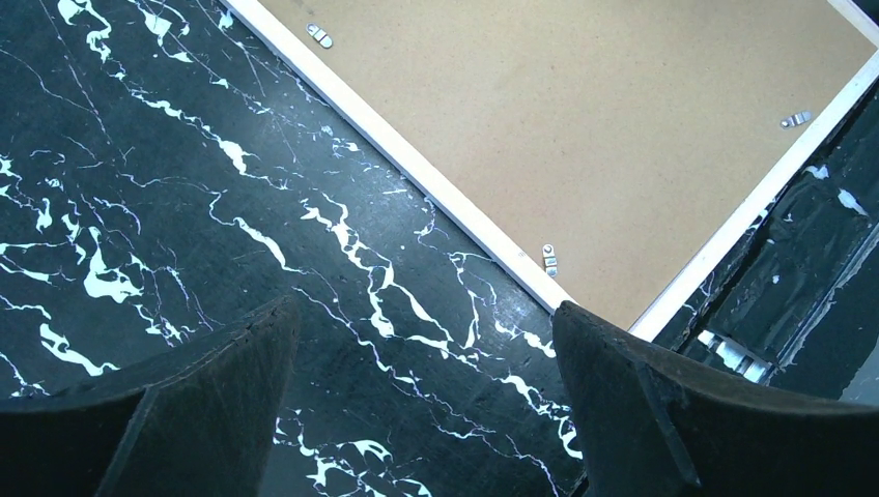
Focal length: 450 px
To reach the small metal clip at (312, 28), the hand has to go left.
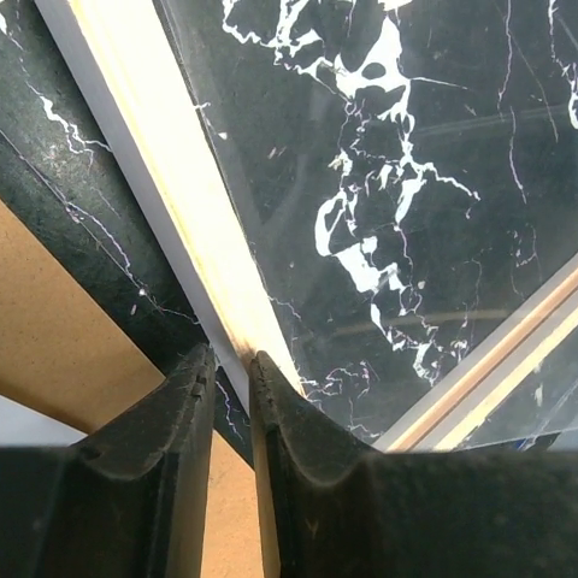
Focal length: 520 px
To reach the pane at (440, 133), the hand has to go right.
